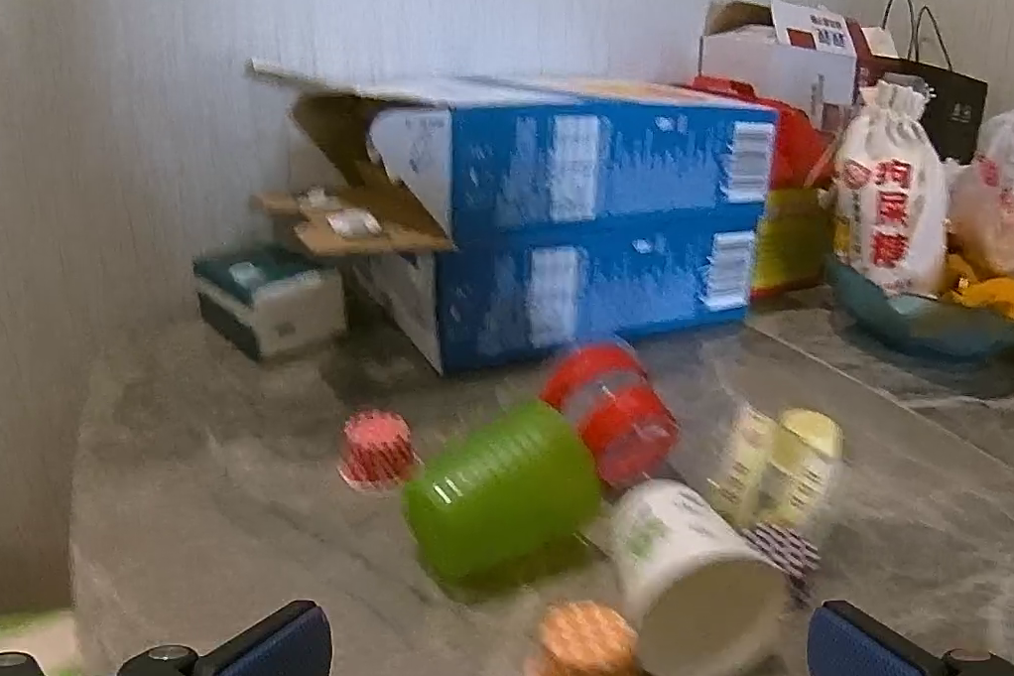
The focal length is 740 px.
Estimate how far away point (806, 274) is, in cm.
75.2
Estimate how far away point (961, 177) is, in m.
0.615
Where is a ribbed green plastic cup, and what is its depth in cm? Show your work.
Pixel: (515, 488)
Opposite edges: (412, 529), (587, 450)
Span in pixels = sqrt((587 - 412)^2 + (529 - 450)^2) = 192 px
Physical span ≈ 9.4 cm
Distance = focal length * physical span / span in pixels = 740 * 9.4 / 192 = 36.2 cm
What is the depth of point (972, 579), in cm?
37.6
